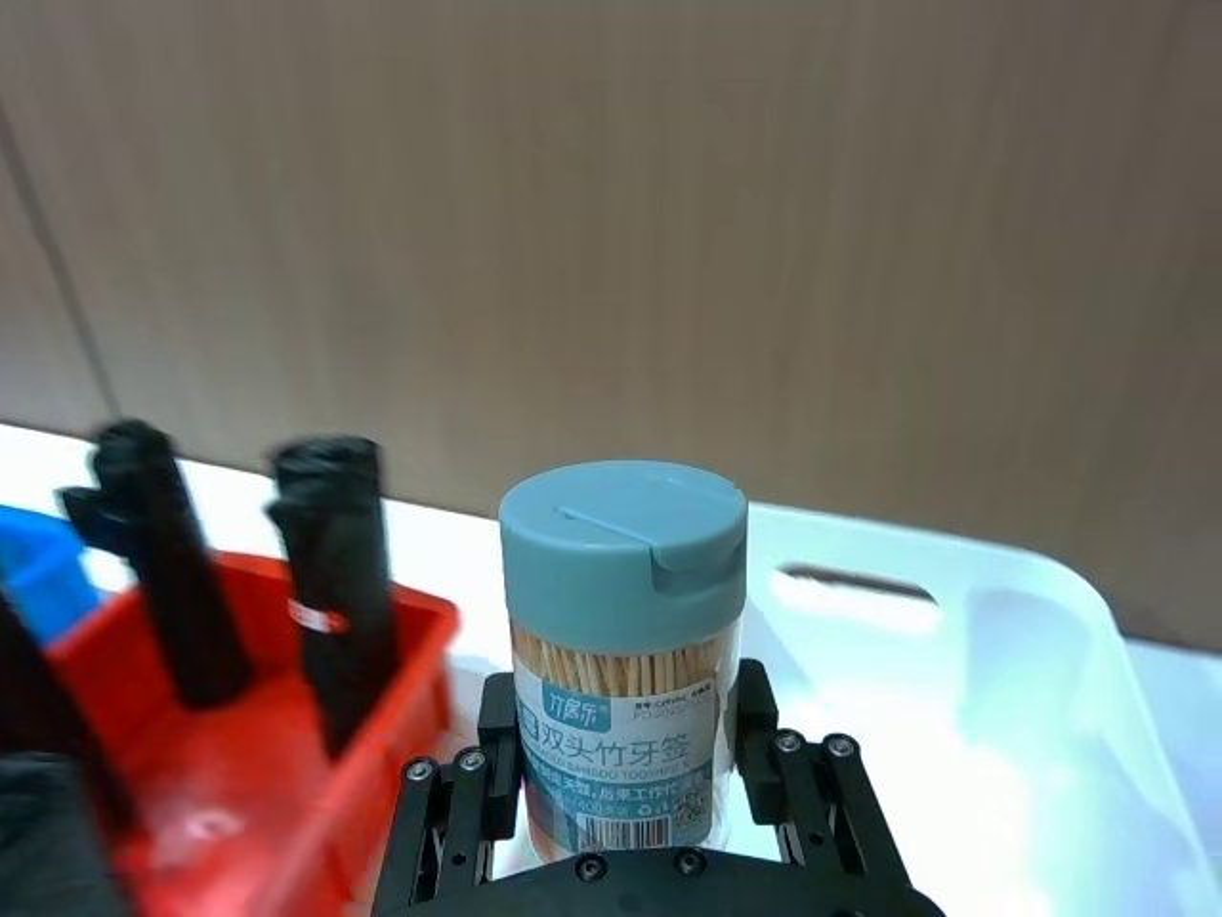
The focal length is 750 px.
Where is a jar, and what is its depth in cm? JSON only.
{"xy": [625, 553], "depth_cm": 11.8}
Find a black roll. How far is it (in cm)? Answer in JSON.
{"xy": [325, 511], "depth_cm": 31.0}
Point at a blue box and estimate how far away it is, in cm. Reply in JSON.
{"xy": [44, 581], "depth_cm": 40.2}
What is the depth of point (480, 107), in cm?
40.7
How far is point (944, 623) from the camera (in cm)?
36.6
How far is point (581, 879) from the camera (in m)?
0.107
